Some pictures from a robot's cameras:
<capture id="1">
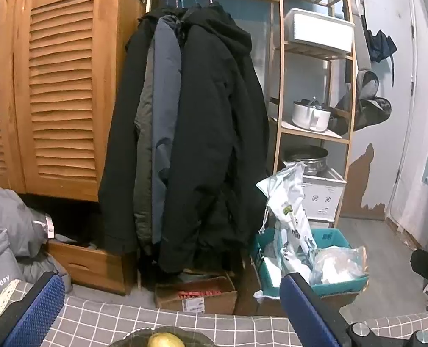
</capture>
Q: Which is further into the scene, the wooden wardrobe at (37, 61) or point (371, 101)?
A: point (371, 101)
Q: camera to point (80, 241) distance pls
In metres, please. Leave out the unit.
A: 0.917
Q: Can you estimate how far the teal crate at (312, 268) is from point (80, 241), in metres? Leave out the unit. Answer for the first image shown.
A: 0.863
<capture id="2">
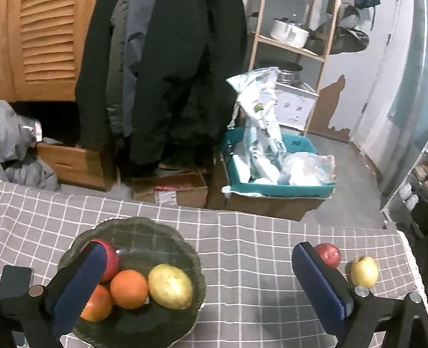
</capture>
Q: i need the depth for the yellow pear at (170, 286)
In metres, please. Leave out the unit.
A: 0.293
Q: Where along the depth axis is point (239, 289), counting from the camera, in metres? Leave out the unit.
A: 0.344
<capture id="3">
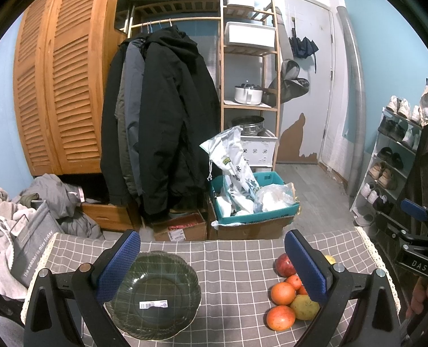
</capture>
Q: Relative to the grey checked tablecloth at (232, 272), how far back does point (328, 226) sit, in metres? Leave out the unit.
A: 0.606
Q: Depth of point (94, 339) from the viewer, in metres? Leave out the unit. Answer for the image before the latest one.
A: 0.221
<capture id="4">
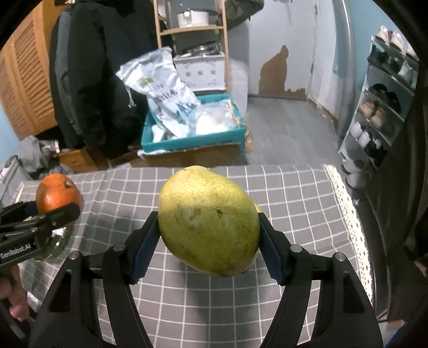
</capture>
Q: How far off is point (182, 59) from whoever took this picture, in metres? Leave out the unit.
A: 0.571
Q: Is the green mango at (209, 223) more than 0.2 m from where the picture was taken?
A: no
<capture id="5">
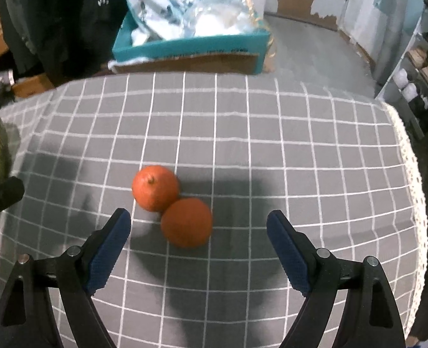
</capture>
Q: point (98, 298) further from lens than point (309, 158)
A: no
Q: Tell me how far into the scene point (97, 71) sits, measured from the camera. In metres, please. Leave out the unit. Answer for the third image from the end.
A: 0.498
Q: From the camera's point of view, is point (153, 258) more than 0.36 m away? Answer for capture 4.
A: no
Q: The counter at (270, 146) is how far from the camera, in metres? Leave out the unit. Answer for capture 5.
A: 0.220
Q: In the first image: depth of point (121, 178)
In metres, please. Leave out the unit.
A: 0.678
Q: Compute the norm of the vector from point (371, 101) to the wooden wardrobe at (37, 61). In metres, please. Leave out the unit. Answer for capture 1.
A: 1.187
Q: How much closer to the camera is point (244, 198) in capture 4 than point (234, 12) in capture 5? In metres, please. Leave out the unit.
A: 0.236
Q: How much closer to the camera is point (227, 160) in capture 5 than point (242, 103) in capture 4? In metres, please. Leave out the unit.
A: 0.888
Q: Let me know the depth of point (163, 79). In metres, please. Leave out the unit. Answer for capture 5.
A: 0.231
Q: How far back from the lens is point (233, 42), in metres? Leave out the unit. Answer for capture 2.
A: 0.570
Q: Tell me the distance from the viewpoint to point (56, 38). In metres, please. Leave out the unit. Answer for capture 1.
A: 0.612
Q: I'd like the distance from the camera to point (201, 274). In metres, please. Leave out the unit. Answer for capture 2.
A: 0.329
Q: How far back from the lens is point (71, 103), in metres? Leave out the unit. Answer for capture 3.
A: 0.547
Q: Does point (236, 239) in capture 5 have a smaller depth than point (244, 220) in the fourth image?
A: no
